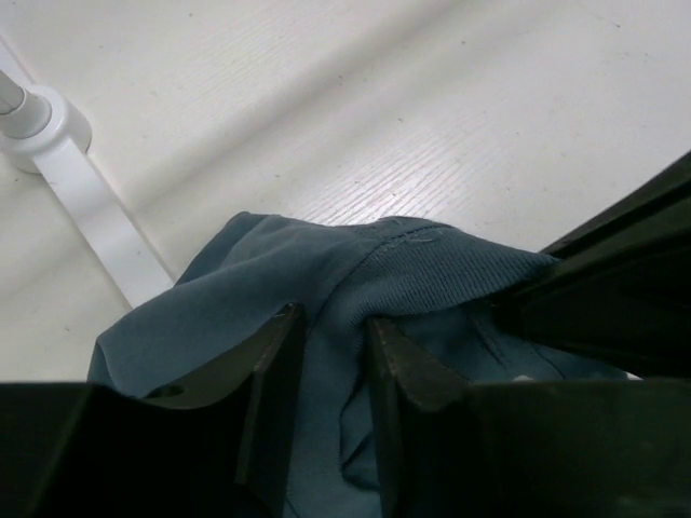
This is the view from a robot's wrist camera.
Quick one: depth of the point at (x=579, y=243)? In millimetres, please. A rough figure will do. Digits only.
96
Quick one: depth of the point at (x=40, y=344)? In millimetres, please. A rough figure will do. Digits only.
275
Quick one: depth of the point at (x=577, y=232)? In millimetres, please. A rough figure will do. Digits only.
98
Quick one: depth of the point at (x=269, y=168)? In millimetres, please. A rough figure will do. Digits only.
306
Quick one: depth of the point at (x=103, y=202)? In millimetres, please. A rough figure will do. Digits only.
280
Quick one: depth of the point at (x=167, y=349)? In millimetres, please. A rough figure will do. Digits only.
175
